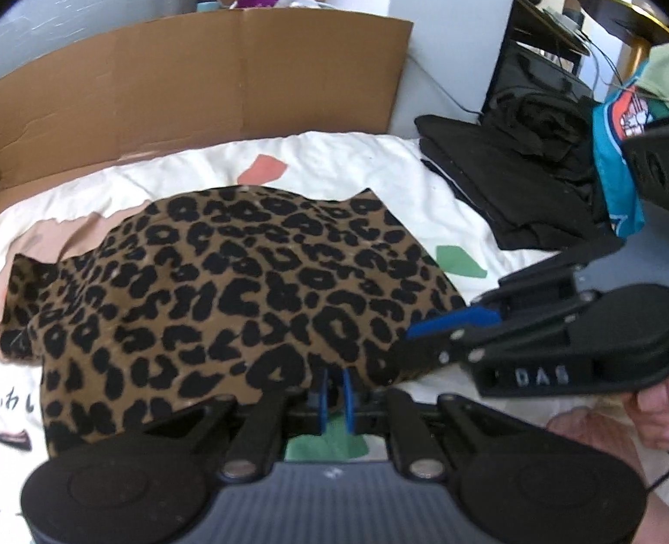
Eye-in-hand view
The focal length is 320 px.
What distance is the white bed sheet @ column 337, row 167 from the camera at?
about 39.9 centimetres

I'd like to know which is nearer the camera: the leopard-print garment @ column 233, row 297 or the surface at column 454, row 62.
the leopard-print garment @ column 233, row 297

Could you estimate how far the surface at column 363, row 225 is from the camera?
about 29.2 centimetres

Let me know the depth of the surface at column 72, row 389.
about 12.9 centimetres

Note to self: check how much farther the surface at column 213, row 69 is from the camera than the surface at column 328, row 323.
about 18.8 centimetres

Taking the surface at column 316, row 36 as the reference, how far behind it is the surface at column 165, row 126 in depth?
about 8.9 centimetres

Length of the straight line joining the surface at column 316, row 36 and the leopard-print garment @ column 233, row 297?
about 37.1 centimetres

